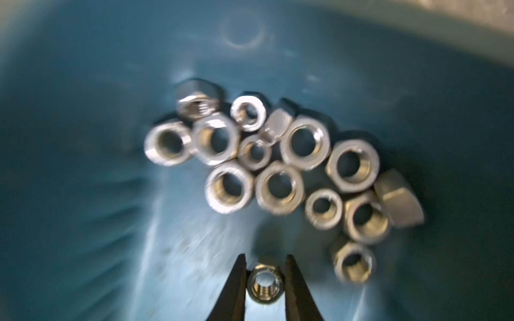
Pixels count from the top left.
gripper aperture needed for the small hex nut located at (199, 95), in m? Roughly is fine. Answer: Around 0.02 metres
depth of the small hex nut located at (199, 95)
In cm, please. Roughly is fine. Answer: Around 9 centimetres
